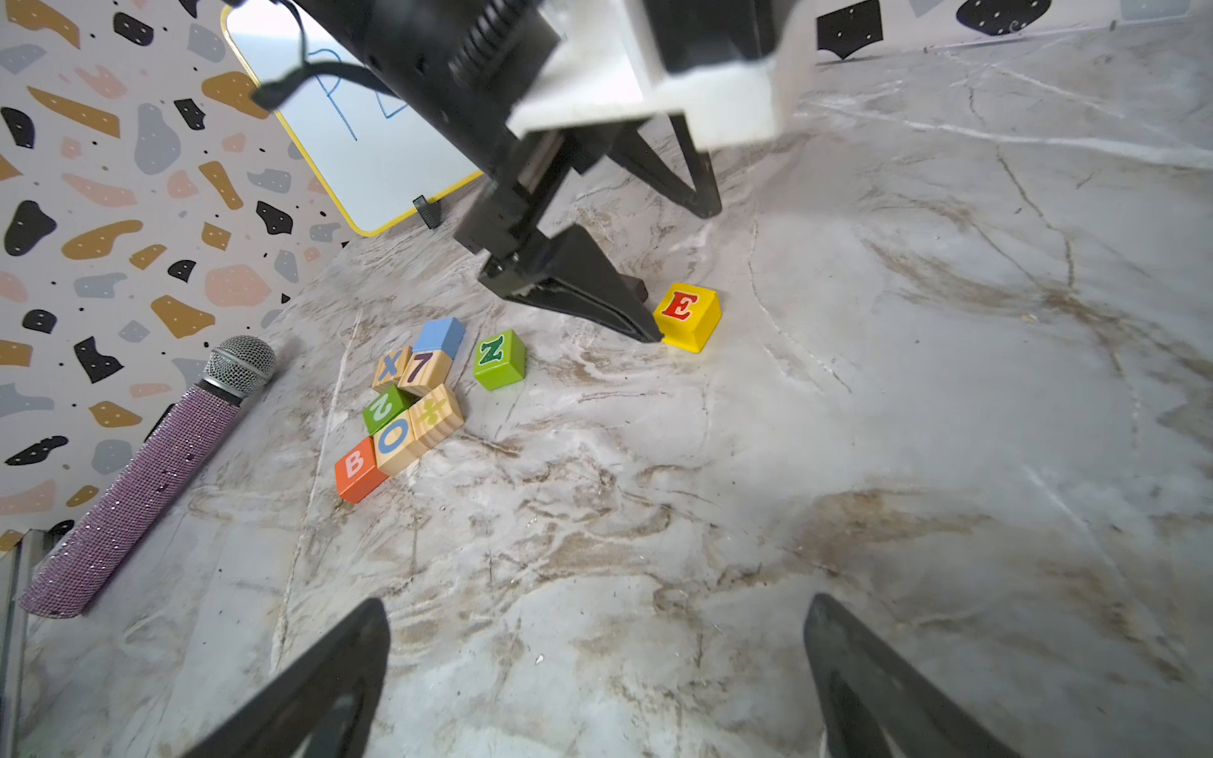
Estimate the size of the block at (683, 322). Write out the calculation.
Actual size ≈ 3.3 cm
Edges: (676, 346), (696, 287)
Apparent size = √((696 - 676)² + (346 - 287)²) = 62 px
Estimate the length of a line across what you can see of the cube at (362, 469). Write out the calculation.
Actual size ≈ 3.1 cm
Edges: (337, 490), (376, 458)
Apparent size = √((376 - 337)² + (490 - 458)²) = 50 px
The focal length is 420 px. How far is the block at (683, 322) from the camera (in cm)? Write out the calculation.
Distance from the camera = focal length · actual size / apparent size = 420 · 3.3 / 62 = 22.4 cm
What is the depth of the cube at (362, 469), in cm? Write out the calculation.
Distance from the camera = focal length · actual size / apparent size = 420 · 3.1 / 50 = 26.0 cm
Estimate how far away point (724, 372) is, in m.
0.227
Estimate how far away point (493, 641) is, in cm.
19.8
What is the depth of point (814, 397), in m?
0.200
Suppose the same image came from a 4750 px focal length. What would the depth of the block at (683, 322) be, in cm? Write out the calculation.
Distance from the camera = focal length · actual size / apparent size = 4750 · 3.3 / 62 = 252.8 cm
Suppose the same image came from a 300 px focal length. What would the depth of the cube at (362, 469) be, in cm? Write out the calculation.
Distance from the camera = focal length · actual size / apparent size = 300 · 3.1 / 50 = 18.6 cm
